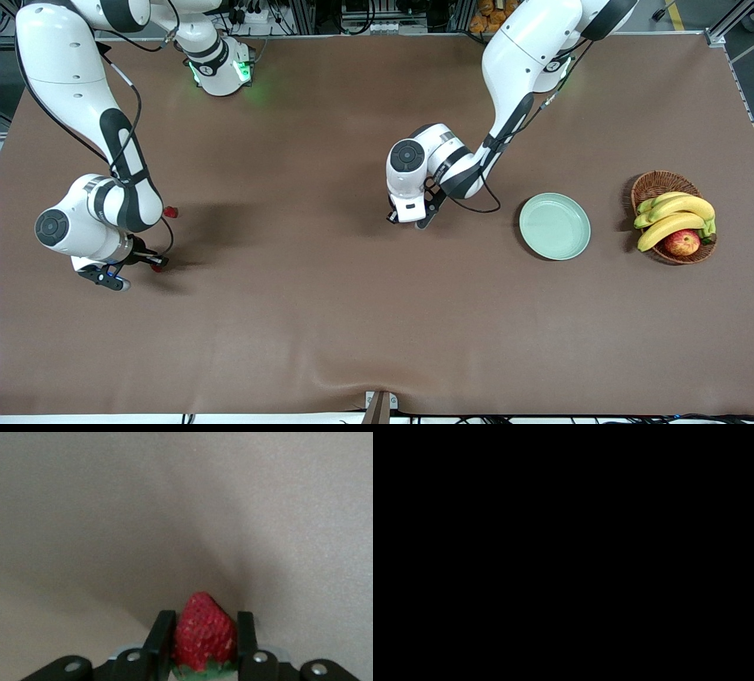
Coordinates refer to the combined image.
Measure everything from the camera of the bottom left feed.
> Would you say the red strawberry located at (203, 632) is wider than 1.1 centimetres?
Yep
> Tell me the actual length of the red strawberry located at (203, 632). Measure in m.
About 0.037 metres, I think.
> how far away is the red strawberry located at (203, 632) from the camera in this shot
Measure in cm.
It's roughly 13.7 centimetres from the lens.
